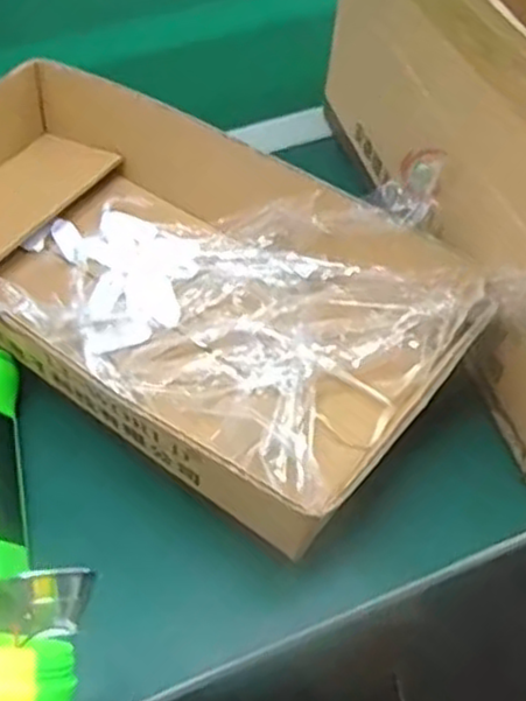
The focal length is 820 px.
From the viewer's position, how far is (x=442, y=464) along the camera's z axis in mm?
595

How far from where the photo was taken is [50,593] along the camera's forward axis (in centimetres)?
34.4

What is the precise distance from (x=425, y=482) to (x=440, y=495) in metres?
0.013

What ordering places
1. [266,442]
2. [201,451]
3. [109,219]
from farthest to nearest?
1. [109,219]
2. [266,442]
3. [201,451]

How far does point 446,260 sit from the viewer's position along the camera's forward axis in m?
0.567

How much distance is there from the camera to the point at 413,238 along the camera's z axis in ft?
1.889

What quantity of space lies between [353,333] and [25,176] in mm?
329

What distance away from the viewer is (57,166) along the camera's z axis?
2.269ft

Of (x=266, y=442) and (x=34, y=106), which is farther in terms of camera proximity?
(x=34, y=106)

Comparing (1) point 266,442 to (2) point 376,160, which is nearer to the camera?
(1) point 266,442

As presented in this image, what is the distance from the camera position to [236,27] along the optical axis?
1045mm

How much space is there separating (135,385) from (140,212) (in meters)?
0.182

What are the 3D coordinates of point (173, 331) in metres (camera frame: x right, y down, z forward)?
(-0.068, -0.015, 0.614)

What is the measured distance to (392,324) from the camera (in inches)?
23.30

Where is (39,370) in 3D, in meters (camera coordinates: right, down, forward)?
(-0.154, 0.013, 0.551)

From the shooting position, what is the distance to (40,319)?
50.8 cm

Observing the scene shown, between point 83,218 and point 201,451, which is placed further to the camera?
point 83,218

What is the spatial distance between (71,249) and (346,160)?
291mm

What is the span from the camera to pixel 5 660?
0.278 metres

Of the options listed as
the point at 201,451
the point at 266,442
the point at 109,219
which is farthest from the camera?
the point at 109,219

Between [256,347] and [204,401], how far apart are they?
0.055 meters

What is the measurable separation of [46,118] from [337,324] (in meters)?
0.340

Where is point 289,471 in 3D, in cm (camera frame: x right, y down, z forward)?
(1.6, 7.6, 53.7)
